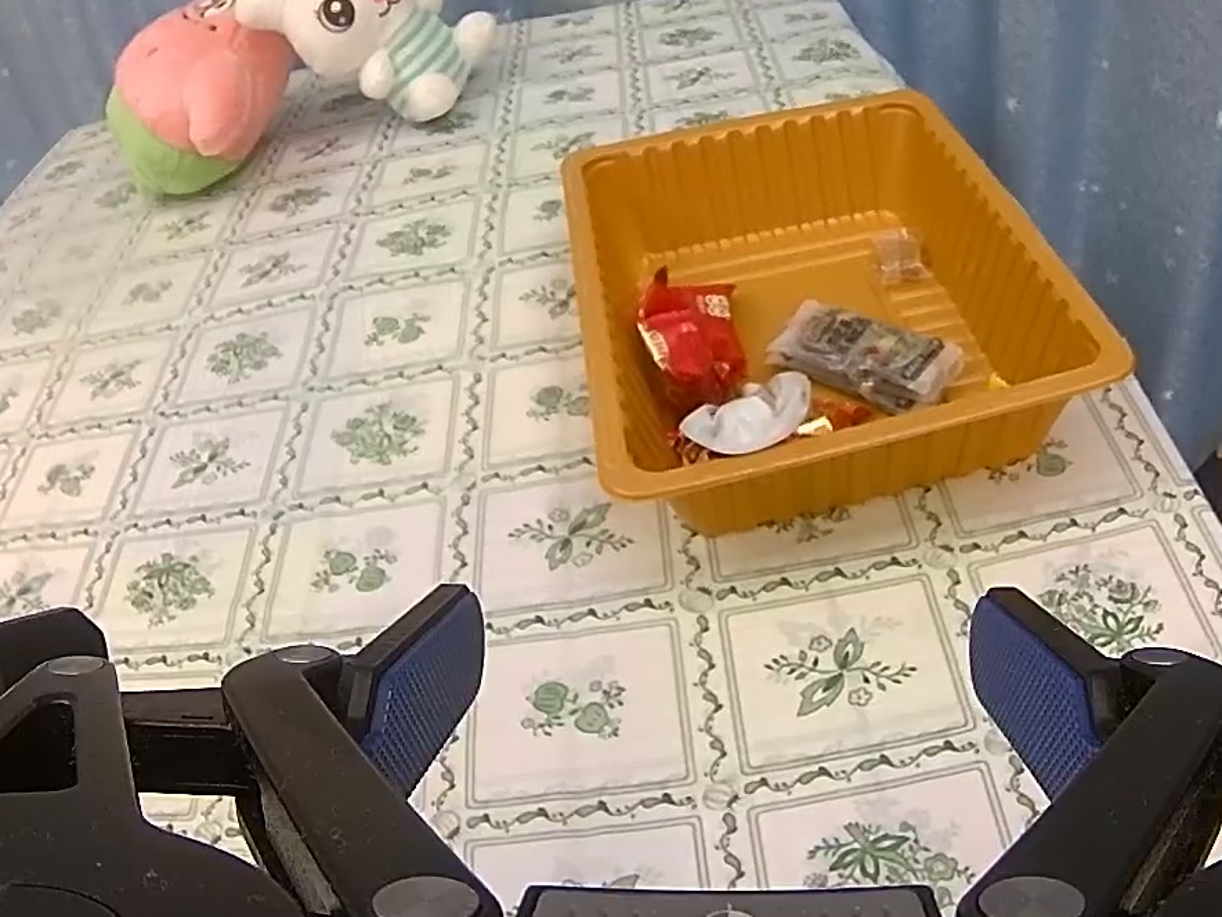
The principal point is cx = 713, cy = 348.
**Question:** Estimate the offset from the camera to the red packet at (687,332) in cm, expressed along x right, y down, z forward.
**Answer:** [-1.7, -1.1, 45.7]

